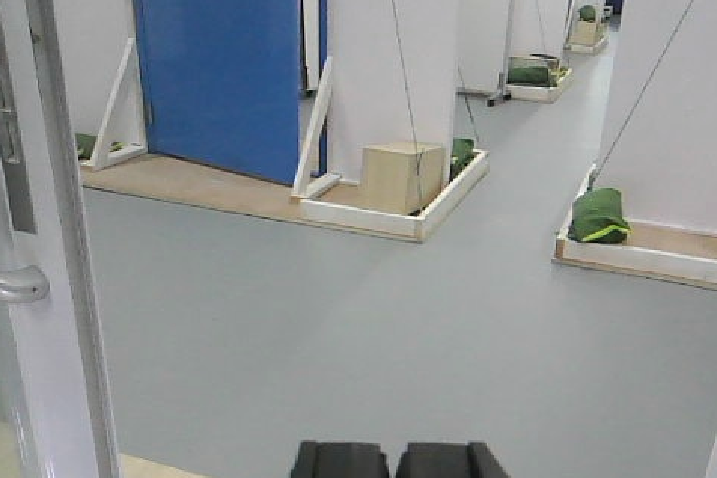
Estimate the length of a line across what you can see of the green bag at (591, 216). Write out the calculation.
Real span: about 17.9 cm
Edges: (573, 216), (622, 216)
Span in pixels = 622 - 573 = 49 px
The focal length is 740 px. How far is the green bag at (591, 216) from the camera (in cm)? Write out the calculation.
Depth = focal length * real span / span in pixels = 740 * 17.9 / 49 = 270.3 cm
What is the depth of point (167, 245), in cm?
281.1
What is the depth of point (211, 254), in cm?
274.2
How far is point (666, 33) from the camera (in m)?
2.85
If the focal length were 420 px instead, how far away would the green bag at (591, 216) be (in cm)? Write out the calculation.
Depth = focal length * real span / span in pixels = 420 * 17.9 / 49 = 153.4 cm
